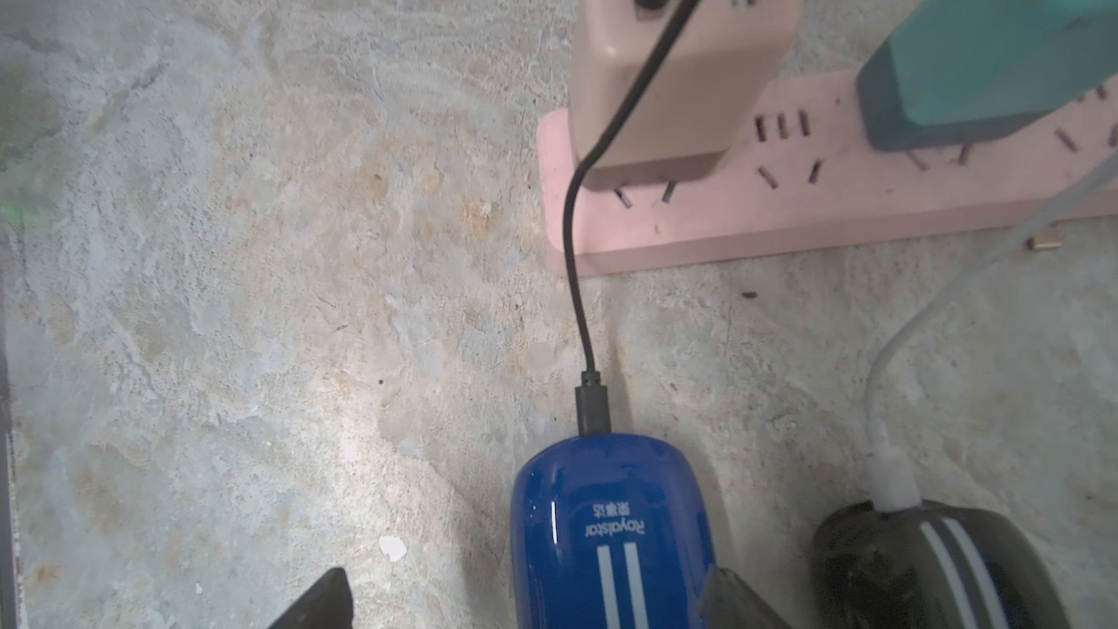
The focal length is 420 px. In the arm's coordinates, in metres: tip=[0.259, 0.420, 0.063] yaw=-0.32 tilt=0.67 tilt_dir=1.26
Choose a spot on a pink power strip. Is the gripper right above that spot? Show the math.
Pink power strip: at (803, 188)
Going straight down, the gripper lands at: (527, 566)
Offset right in the picture ~ 0.080 m
Offset up in the picture ~ 0.097 m
Picture right, in the arm's axes = (cos(yaw), sin(yaw)) = (cos(-0.32), sin(-0.32)) = (0.949, -0.315)
Picture up, in the arm's axes = (-sin(yaw), cos(yaw)) = (0.315, 0.949)
Move = offset right * picture right + offset up * picture up = 0.080 * (0.949, -0.315) + 0.097 * (0.315, 0.949) = (0.106, 0.067) m
Goal = tip + move = (0.259, 0.420) + (0.106, 0.067) = (0.365, 0.487) m
Distance to move = sqrt(0.106**2 + 0.067**2) = 0.125 m
Lined up (within 0.02 m)? 0.125 >= 0.02, so no
